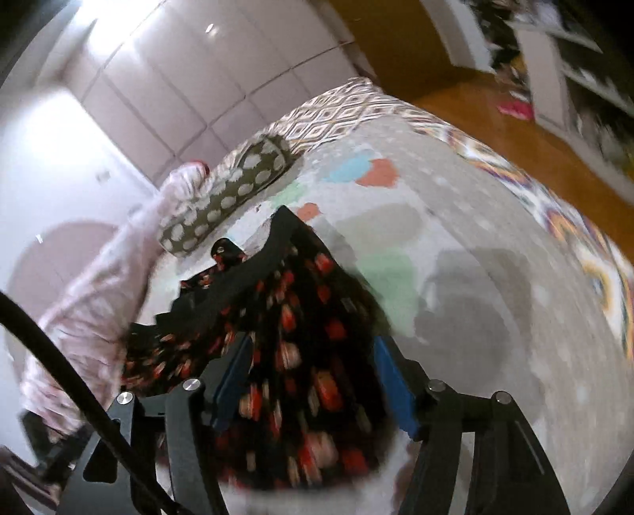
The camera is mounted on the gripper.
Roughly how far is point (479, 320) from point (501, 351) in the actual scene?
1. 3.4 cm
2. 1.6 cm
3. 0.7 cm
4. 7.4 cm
1
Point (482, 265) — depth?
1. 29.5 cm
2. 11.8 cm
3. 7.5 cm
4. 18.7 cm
4
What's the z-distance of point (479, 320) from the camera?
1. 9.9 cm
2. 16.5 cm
2
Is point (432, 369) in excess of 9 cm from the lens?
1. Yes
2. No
1
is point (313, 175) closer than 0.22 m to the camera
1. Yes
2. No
2
